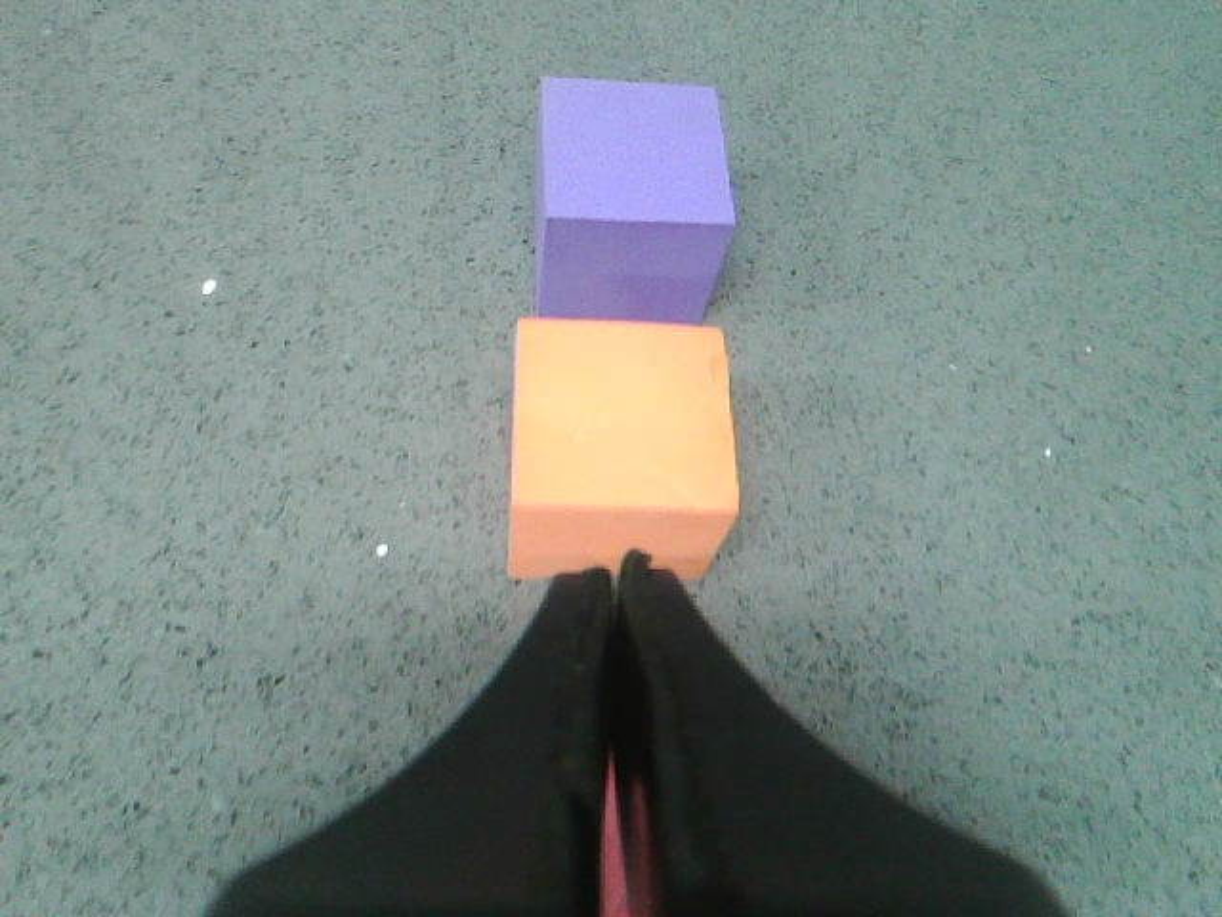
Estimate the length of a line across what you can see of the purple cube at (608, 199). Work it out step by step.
True size ~ 6.3 cm
Endpoints: (538, 196), (732, 205)
Size in pixels = sqrt((732 - 538)**2 + (205 - 196)**2) = 194 px
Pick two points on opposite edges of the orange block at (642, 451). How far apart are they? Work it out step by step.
True size ~ 6.1 cm
Endpoints: (514, 447), (734, 455)
Size in pixels = sqrt((734 - 514)**2 + (455 - 447)**2) = 220 px
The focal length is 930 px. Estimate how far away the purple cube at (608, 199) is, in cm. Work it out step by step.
Depth = focal length * true size / size in pixels = 930 * 6.3 / 194 = 30.2 cm
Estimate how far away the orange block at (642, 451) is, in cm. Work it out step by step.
Depth = focal length * true size / size in pixels = 930 * 6.1 / 220 = 25.8 cm
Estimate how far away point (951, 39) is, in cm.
45.1
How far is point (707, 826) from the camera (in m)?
0.065
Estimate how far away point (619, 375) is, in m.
0.269
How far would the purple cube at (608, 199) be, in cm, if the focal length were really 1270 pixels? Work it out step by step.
Depth = focal length * true size / size in pixels = 1270 * 6.3 / 194 = 41.2 cm
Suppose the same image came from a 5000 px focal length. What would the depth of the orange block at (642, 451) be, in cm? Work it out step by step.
Depth = focal length * true size / size in pixels = 5000 * 6.1 / 220 = 138.6 cm
